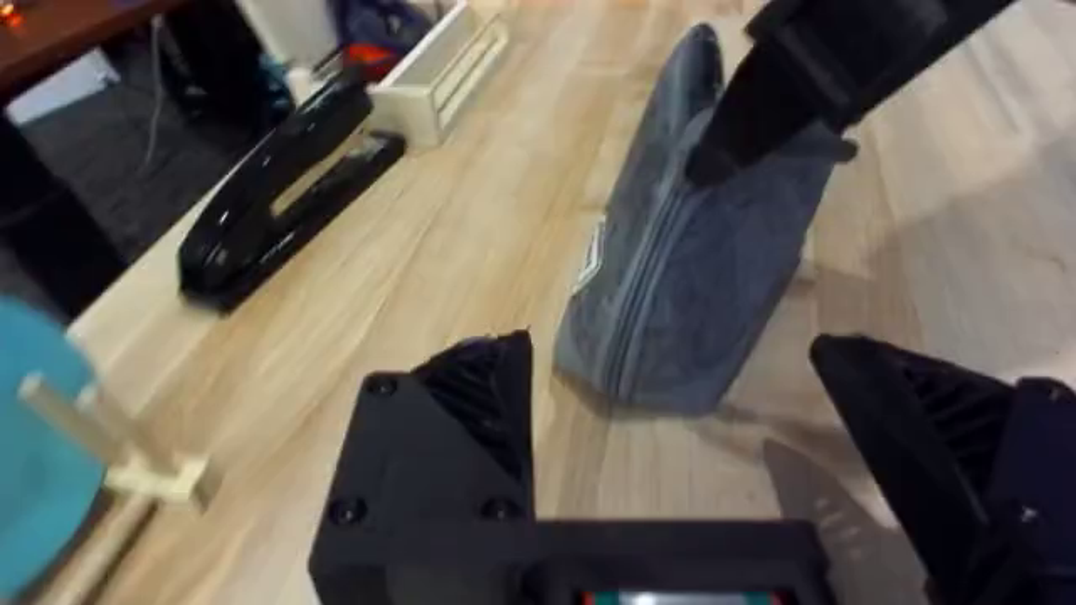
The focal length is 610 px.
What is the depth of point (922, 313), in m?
0.303
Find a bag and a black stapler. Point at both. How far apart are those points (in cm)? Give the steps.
Bag: pixel (693, 259), depth ≈ 24.2 cm
Black stapler: pixel (320, 158), depth ≈ 39.1 cm
Difference in the image plane ≈ 21.3 cm
Depth difference = 39.1 - 24.2 = 14.9 cm
Distance = sqrt(difference in the image plane^2 + depth difference^2) = sqrt(21.3^2 + 14.9^2) = 26.0 cm
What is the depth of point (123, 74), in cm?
250.1
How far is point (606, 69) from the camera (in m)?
0.525
